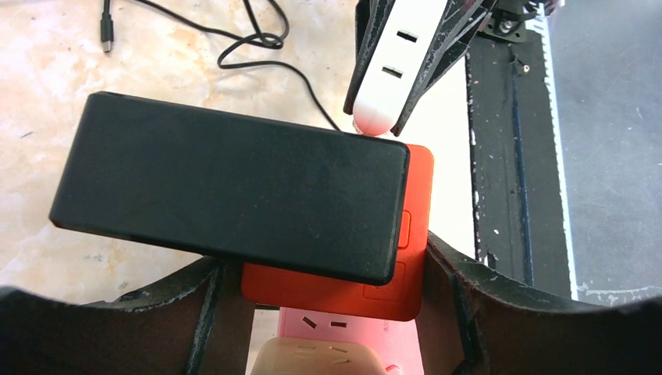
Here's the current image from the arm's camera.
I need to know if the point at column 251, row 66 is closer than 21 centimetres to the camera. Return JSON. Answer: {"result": false}
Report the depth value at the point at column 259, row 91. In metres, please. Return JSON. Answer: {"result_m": 0.279}
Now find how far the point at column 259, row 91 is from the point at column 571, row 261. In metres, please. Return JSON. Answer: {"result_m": 0.365}
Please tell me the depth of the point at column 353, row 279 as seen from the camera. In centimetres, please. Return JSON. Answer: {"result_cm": 6.6}
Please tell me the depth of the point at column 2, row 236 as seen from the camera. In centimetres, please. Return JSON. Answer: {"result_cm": 20.4}
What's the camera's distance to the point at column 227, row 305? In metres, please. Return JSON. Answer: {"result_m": 0.094}
